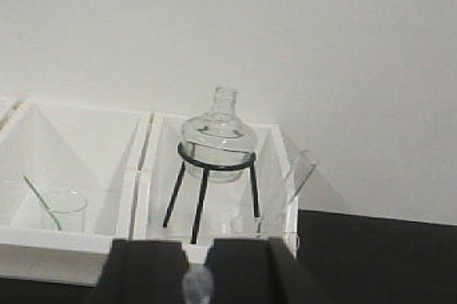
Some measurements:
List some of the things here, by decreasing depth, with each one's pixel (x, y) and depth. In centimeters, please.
- white plastic bin: [225, 202], 67.8 cm
- clear plastic cup: [66, 208], 66.2 cm
- glass bottle: [218, 136], 64.6 cm

